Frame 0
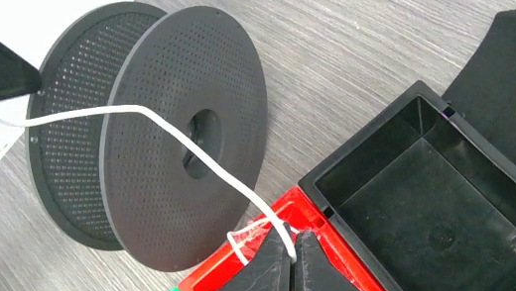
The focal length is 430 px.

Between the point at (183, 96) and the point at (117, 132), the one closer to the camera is the point at (117, 132).
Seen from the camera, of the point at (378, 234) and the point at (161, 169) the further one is the point at (378, 234).
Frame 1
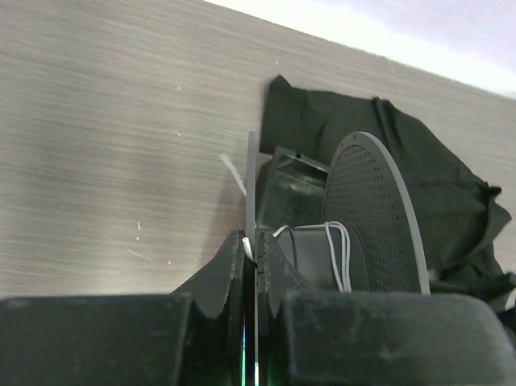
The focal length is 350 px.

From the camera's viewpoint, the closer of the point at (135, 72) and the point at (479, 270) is the point at (135, 72).
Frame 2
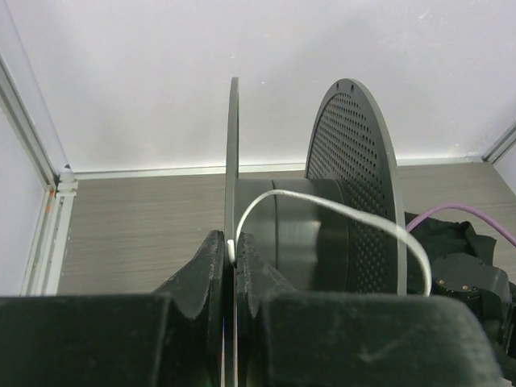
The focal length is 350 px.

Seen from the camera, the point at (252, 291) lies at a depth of 8.0 cm.
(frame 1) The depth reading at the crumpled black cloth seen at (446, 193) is 61.2 cm.
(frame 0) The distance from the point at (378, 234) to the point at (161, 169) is 18.7 cm.
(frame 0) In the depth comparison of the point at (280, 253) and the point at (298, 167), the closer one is the point at (280, 253).
